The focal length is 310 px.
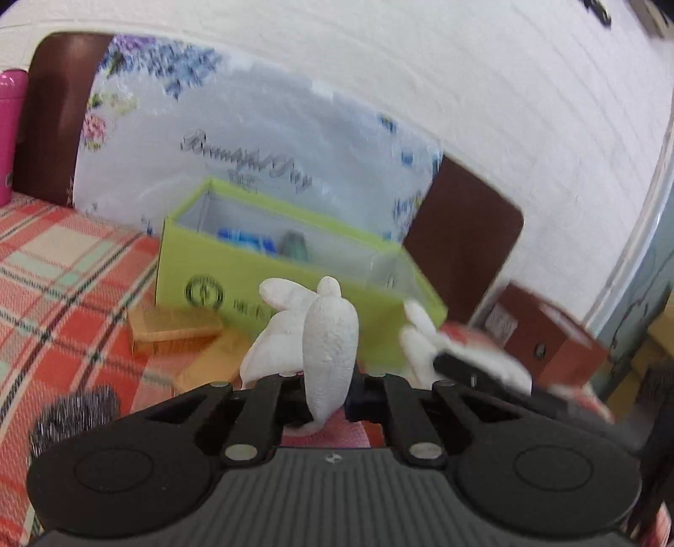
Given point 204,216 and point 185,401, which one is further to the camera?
point 204,216

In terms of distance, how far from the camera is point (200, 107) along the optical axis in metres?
0.31

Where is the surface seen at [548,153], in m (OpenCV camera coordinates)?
(0.399, -0.243, 0.438)

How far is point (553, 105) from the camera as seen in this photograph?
0.39 meters

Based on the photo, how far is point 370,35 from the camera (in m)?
0.32

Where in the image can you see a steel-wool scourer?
[71,416]

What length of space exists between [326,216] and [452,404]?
34.8 centimetres

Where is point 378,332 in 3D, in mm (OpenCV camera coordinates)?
(46, 47, 308)

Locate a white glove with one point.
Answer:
(328, 341)

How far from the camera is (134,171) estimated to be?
1.082 feet

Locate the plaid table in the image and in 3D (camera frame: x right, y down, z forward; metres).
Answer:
(63,269), at (-0.272, -0.015, 0.229)

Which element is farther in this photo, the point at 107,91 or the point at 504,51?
the point at 504,51

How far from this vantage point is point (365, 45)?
0.32 m

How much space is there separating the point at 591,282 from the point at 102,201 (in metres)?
1.06

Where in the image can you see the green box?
(242, 277)

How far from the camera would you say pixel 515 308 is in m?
0.51

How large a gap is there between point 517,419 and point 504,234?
1.633 ft

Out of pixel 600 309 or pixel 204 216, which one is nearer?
pixel 204 216

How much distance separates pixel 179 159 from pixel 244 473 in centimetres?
38.7

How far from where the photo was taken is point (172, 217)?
0.23m

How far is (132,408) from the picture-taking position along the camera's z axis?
0.17 meters
